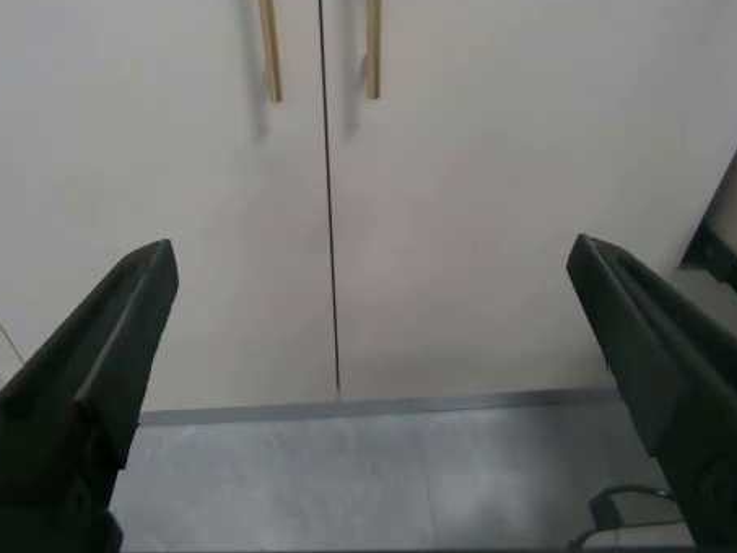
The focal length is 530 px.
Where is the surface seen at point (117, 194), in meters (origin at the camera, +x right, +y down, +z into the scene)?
(-0.241, -0.079, 0.493)

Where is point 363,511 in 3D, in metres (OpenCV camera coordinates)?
(-0.010, 0.336, 0.756)

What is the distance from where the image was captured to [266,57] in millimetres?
405

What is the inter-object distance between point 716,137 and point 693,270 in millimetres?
177

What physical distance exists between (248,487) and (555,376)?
18.68 inches

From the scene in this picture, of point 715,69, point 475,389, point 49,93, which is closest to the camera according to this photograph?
point 49,93

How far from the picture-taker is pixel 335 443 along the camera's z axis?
83.4 centimetres

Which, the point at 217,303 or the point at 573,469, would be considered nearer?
the point at 217,303

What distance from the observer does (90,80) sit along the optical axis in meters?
0.42

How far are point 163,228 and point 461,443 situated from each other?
566 mm

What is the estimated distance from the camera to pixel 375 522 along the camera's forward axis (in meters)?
0.74

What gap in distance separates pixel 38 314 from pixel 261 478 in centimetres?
39.6

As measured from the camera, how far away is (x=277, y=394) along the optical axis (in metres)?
0.73

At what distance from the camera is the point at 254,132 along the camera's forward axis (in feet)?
1.55

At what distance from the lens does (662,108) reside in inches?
20.02

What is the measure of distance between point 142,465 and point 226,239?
455mm

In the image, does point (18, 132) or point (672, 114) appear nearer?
point (18, 132)

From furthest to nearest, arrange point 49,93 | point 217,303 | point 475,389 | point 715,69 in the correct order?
point 475,389 > point 217,303 > point 715,69 > point 49,93

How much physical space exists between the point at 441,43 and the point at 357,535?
627mm

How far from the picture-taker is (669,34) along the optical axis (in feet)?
1.51

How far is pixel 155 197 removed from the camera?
1.644 feet

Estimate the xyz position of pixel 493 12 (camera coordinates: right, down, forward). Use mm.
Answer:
(99, -212, 431)

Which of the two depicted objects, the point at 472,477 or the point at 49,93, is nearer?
the point at 49,93
